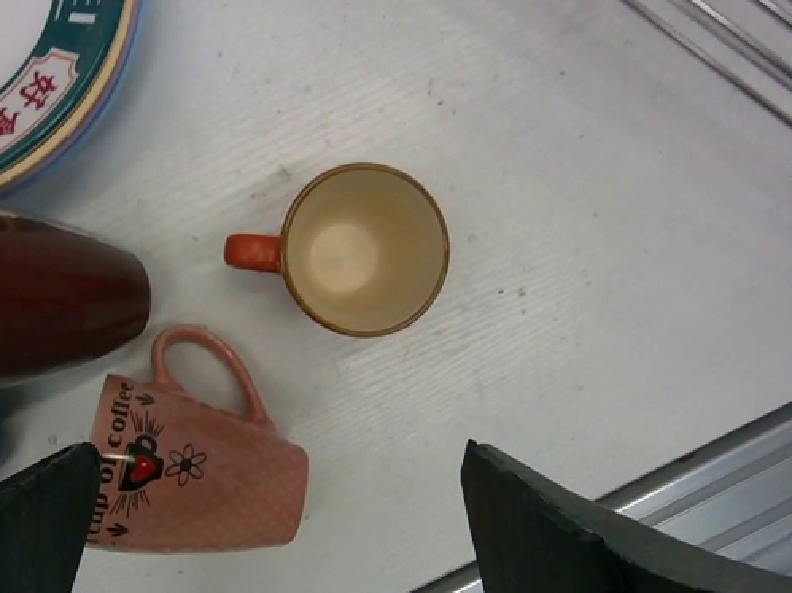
The way the pinkish-brown mug near (198, 476) must go, vertically in the frame, to land at the orange mug near (360, 253) is up.
To reach the pinkish-brown mug near (198, 476), the orange mug near (360, 253) would have to move horizontally in the image, toward the left.
